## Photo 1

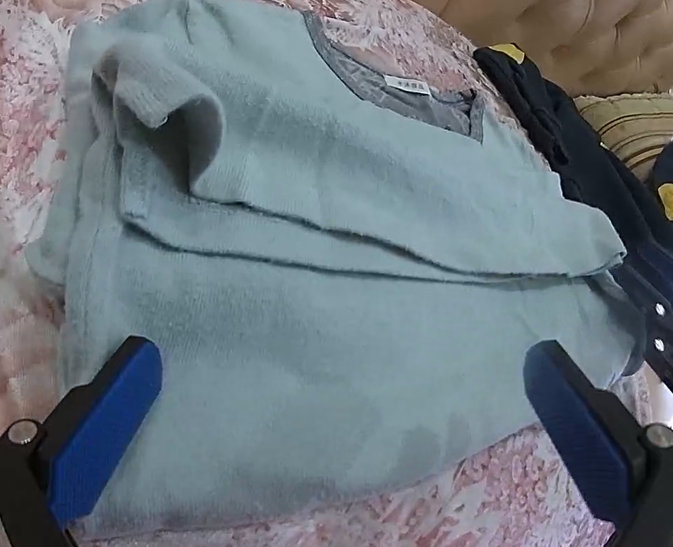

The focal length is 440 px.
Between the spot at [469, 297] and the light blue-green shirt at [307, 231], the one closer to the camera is the light blue-green shirt at [307, 231].
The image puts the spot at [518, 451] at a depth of 215 mm.
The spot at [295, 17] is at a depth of 227 mm.
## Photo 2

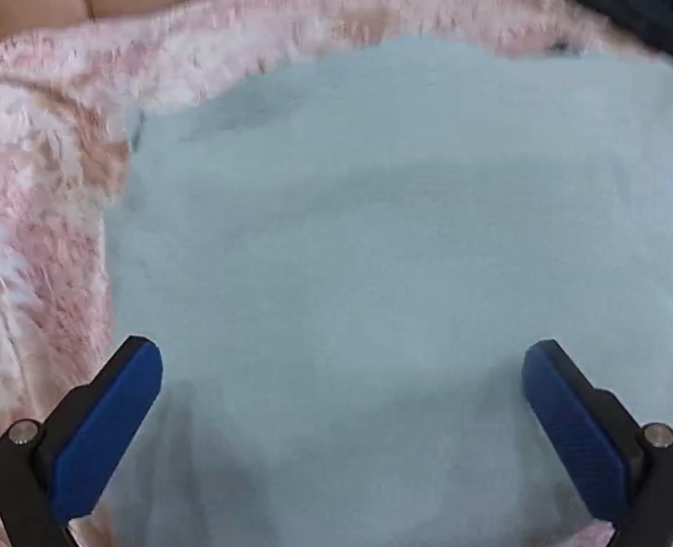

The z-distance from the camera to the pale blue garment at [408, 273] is 157 mm.
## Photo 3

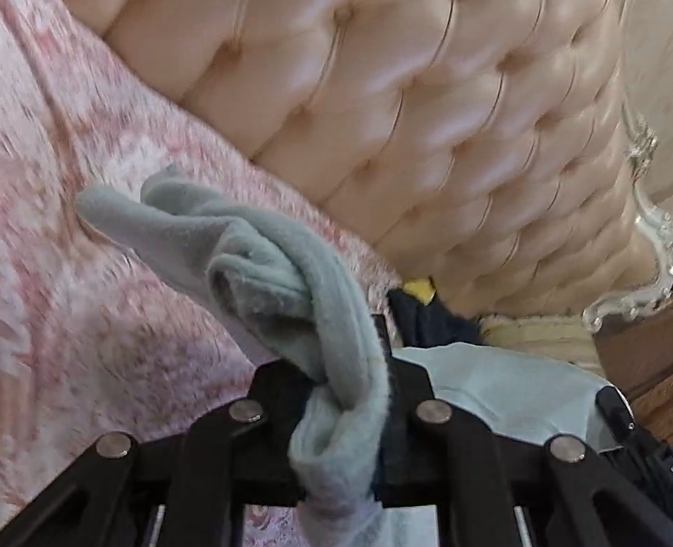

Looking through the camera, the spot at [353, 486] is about 76 mm away.
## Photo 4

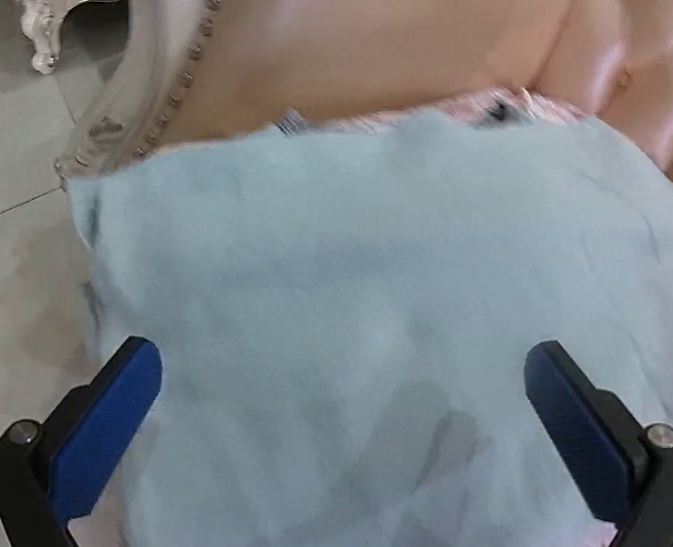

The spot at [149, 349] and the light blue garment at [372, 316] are 86 mm apart.
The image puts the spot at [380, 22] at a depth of 283 mm.
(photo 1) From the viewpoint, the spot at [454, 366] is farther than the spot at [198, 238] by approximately 48 mm.
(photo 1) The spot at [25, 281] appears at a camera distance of 119 mm.
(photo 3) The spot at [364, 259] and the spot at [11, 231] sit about 557 mm from each other.
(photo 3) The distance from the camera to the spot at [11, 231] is 246 mm.
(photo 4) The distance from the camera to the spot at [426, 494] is 132 mm.
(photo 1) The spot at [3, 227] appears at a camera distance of 120 mm.
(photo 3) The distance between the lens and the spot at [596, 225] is 925 mm.
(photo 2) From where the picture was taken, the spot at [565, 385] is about 91 mm away.
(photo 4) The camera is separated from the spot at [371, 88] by 325 mm.
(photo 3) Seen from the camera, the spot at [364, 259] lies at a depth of 729 mm.
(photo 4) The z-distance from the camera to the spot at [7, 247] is 701 mm.
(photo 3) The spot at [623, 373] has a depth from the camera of 1127 mm.
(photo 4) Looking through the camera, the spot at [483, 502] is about 132 mm away.
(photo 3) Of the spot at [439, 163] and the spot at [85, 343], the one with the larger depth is the spot at [439, 163].
